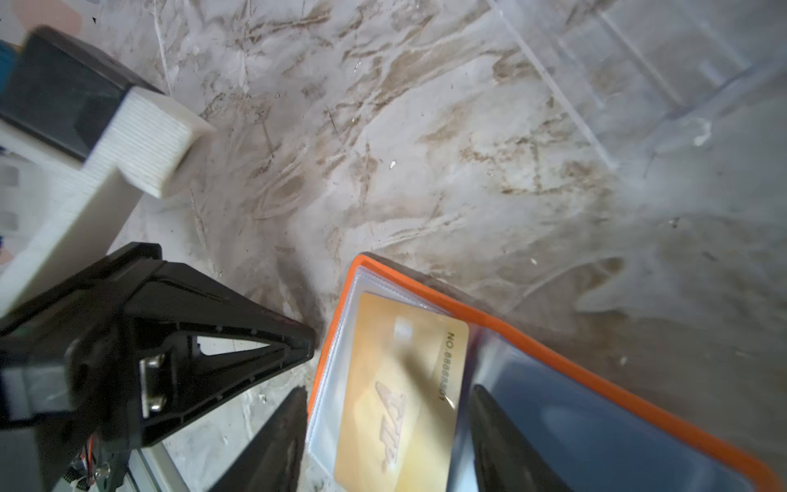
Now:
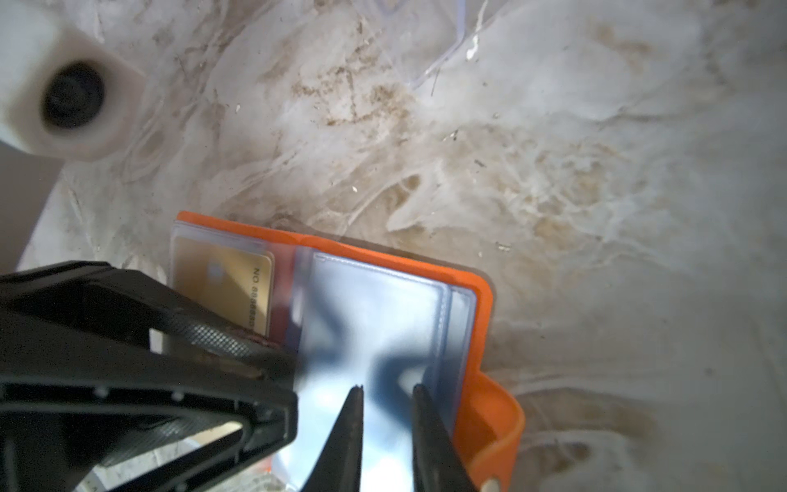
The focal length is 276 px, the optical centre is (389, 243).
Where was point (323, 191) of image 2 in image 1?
[493, 258]
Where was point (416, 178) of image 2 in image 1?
[618, 261]
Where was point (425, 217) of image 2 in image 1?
[629, 303]
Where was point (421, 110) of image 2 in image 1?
[629, 191]
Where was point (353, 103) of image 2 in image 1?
[538, 175]
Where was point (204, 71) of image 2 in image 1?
[356, 126]
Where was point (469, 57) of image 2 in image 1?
[697, 143]
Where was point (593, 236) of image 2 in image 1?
out of view
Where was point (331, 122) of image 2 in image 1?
[507, 190]
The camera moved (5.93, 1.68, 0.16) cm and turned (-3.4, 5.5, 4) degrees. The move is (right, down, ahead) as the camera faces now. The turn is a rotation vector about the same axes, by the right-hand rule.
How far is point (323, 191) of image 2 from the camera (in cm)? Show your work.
Match in image 1: (493, 258)
Lens distortion: small
With the camera's turn undone = (493, 258) rotated by (3.4, -5.5, -4) degrees = (464, 235)
Disparity in x = 464 - 323 = 141 px
Pixels from centre = 464 - 389 = 75 px
Depth = (focal length * move right - pixels from centre * move ahead) / disparity = (276 * 5.93 - 75 * 0.16) / 141 = (1636.68 - 12) / 141 = 1624.68 / 141 = 11.5 cm
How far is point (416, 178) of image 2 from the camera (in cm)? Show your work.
Match in image 1: (618, 261)
Lens distortion: small
With the camera's turn undone = (618, 261) rotated by (3.4, -5.5, -4) degrees = (576, 230)
Disparity in x = 576 - 416 = 160 px
Pixels from centre = 576 - 389 = 187 px
Depth = (focal length * move right - pixels from centre * move ahead) / disparity = (276 * 5.93 - 187 * 0.16) / 160 = (1636.68 - 29.92) / 160 = 1606.76 / 160 = 10.0 cm
